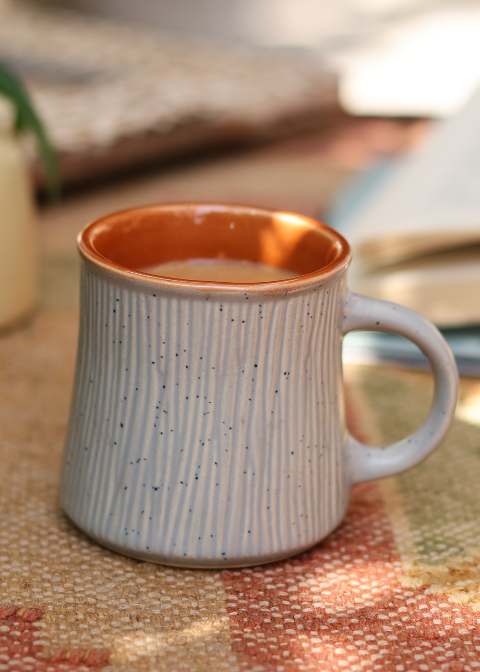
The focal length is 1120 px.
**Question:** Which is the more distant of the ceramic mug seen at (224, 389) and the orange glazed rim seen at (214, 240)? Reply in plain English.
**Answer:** The orange glazed rim.

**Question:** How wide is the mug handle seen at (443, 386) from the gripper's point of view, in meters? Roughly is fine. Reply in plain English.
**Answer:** About 0.04 meters, judging by the image.

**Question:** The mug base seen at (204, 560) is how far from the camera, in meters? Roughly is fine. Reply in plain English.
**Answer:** Looks like 0.33 meters.

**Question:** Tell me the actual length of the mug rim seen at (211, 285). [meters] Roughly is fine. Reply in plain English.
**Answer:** Looks like 0.08 meters.

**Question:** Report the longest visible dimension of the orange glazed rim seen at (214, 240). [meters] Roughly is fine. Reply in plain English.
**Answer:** It comes to about 0.09 meters.

